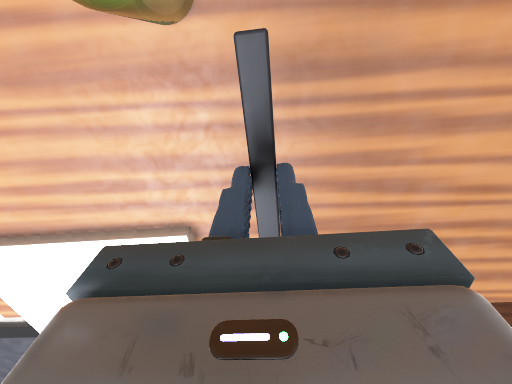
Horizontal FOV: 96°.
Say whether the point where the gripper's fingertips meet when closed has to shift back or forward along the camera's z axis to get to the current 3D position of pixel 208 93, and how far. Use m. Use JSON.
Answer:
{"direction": "forward", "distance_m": 0.130}

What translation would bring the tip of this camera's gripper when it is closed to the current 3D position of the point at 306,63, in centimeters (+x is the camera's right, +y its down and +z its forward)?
(5.3, -14.0, 10.9)

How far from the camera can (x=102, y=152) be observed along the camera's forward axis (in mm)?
340

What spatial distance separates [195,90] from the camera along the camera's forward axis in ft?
0.958

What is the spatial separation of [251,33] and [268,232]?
13.3 cm

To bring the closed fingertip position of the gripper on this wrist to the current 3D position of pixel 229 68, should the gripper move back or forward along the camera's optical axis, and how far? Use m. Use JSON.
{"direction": "forward", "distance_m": 0.114}

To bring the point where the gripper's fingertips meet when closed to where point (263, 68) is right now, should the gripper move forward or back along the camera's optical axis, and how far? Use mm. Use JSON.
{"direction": "back", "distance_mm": 38}

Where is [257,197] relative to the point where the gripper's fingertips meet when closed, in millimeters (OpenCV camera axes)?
(-5, 14, 6)

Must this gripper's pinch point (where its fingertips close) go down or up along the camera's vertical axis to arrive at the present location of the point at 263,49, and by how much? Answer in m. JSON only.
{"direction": "up", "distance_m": 0.064}

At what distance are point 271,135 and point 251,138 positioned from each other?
13 millimetres

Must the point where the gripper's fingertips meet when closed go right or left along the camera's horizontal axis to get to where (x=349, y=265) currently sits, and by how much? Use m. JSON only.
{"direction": "right", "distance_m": 0.020}

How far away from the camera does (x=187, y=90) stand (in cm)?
29.2

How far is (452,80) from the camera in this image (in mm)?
278

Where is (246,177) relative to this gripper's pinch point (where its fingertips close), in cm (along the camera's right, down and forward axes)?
(-1.2, 0.1, -1.9)

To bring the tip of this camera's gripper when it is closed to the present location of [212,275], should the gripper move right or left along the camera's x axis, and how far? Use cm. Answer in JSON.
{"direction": "left", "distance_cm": 1.8}

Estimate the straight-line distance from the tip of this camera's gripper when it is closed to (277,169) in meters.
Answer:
0.017

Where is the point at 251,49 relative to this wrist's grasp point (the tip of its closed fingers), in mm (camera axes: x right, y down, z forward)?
(-8, -64, -42)

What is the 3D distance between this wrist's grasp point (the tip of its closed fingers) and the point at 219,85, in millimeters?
181

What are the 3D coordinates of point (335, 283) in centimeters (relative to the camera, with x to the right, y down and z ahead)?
(2.1, 2.4, 6.0)
